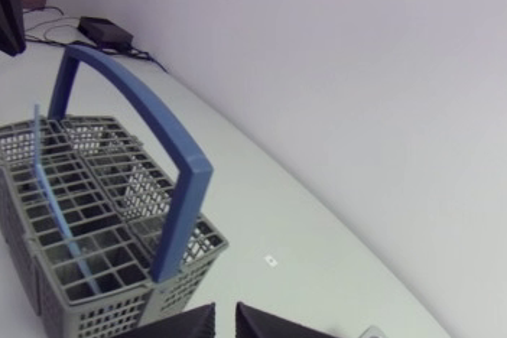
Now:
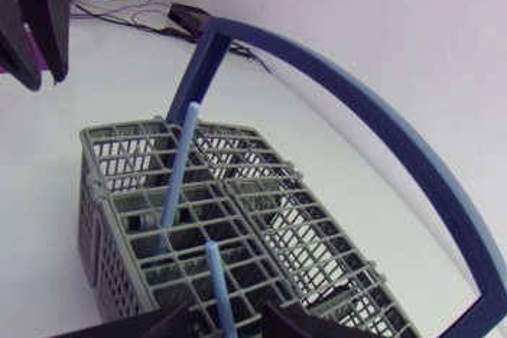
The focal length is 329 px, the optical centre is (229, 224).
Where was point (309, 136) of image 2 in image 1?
[193, 123]
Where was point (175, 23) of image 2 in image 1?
[82, 36]
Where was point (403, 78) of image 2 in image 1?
[276, 63]
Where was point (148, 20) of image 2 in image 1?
[58, 36]
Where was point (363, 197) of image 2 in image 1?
[239, 168]
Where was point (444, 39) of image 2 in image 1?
[311, 23]
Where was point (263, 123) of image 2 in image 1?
hidden
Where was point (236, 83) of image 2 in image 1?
hidden
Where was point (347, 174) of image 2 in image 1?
[226, 151]
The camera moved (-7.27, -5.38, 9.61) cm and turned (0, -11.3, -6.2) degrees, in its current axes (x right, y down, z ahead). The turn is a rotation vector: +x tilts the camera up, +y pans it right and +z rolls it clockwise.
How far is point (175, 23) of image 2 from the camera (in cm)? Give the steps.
Match in image 1: (82, 36)
Lens distortion: too large to triangulate
Depth ≈ 91.5 cm
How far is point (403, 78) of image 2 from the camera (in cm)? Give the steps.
Match in image 1: (276, 63)
Lens distortion: too large to triangulate
Depth ≈ 55.0 cm
